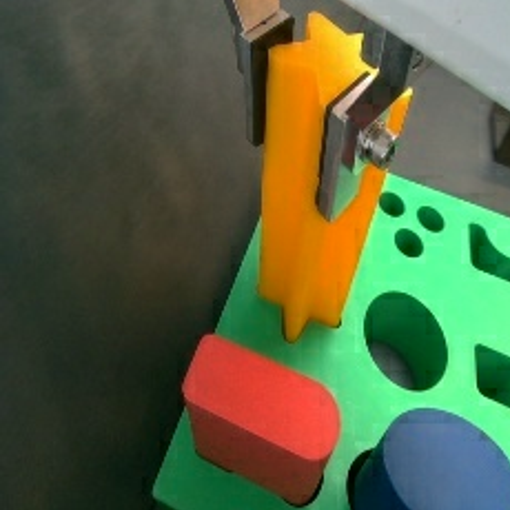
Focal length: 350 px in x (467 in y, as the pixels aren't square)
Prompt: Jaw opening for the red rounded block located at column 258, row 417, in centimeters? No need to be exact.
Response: 6

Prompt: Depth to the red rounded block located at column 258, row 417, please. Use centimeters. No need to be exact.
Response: 14

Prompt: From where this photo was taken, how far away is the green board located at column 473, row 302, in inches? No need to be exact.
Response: 9

